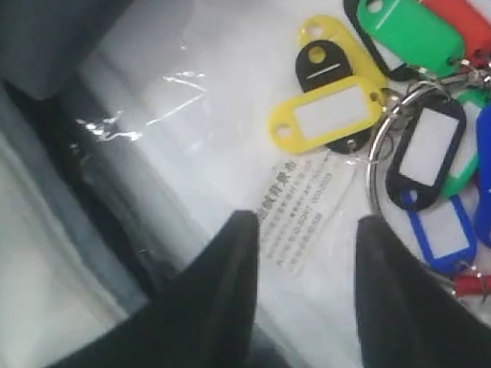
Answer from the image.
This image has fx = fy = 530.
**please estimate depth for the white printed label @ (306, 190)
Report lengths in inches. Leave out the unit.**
8.6

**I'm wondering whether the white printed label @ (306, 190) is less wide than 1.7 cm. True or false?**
False

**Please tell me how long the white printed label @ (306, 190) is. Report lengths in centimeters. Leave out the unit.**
5.0

